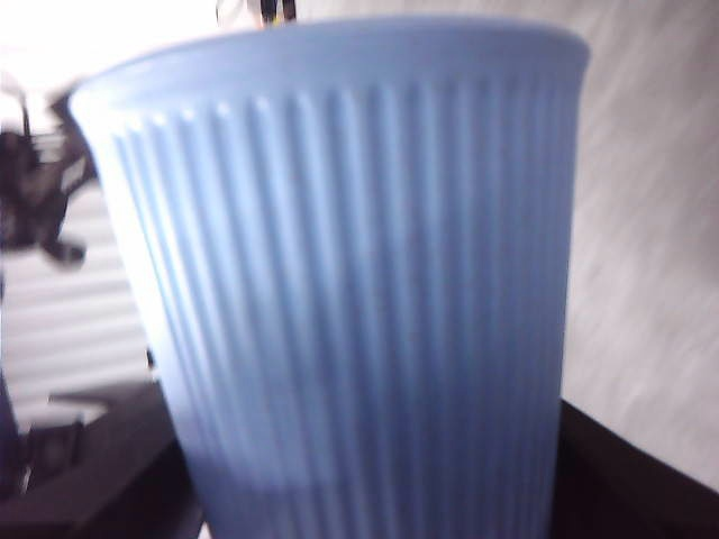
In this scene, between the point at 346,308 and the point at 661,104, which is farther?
the point at 661,104

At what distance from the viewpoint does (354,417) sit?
6.6 cm

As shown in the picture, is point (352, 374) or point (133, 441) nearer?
point (352, 374)

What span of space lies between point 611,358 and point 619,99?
10.4cm

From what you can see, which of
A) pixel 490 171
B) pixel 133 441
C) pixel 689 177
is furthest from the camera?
pixel 689 177

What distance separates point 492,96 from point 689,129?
140 millimetres

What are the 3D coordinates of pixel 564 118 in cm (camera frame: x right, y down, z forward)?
(2.6, -2.0, 6.7)

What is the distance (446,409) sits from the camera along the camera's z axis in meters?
0.068

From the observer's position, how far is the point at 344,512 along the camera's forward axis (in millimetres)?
71

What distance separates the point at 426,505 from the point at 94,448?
452 millimetres

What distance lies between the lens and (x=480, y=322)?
0.066 metres

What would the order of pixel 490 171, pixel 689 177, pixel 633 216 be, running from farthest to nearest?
pixel 633 216 → pixel 689 177 → pixel 490 171

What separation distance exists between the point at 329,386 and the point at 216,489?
0.095ft

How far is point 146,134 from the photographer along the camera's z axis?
0.198 feet

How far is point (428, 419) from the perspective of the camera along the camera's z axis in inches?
2.68

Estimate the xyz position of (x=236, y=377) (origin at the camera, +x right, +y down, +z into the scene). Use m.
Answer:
(-0.018, 0.015, 0.067)

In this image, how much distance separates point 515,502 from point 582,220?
166 millimetres

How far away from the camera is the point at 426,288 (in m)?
0.063

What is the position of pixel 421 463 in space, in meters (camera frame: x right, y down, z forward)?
(0.007, 0.027, 0.070)

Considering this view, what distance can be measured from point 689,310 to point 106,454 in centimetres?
17.7

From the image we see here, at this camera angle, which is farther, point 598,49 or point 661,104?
point 598,49

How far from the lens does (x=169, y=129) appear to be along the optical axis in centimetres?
5.9

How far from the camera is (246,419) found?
0.069 m
